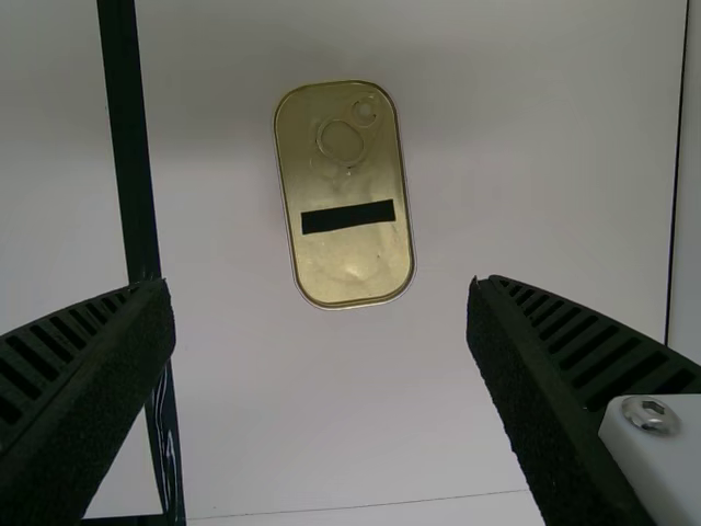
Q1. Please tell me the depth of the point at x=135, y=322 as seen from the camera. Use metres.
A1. 0.095 metres

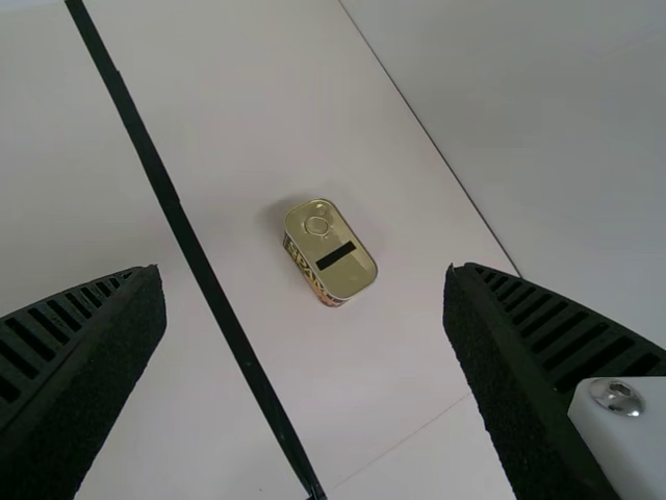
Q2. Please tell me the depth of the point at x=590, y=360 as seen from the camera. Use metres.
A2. 0.072 metres

